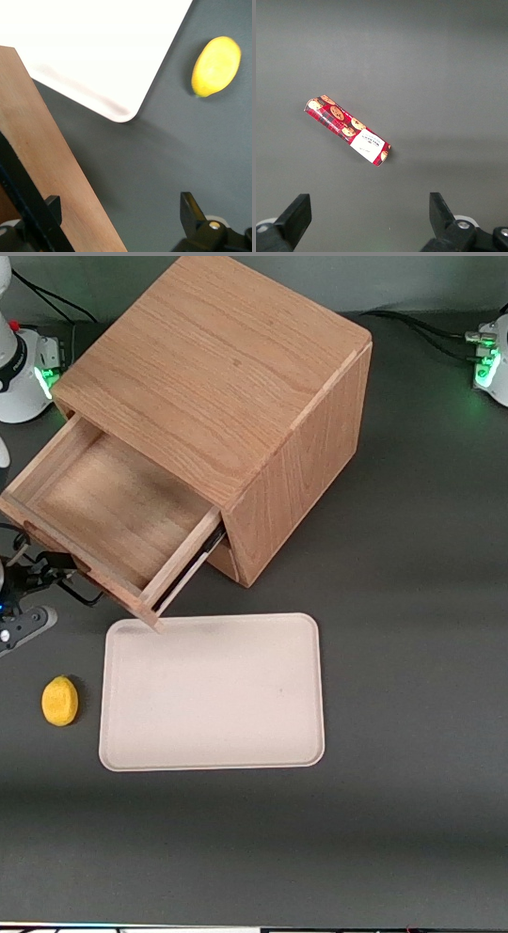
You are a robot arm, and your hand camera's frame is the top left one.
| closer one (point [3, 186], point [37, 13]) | point [3, 186] |
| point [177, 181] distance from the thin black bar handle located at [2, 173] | 324 mm |
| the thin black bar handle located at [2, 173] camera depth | 97 mm |
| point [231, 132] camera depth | 323 mm |
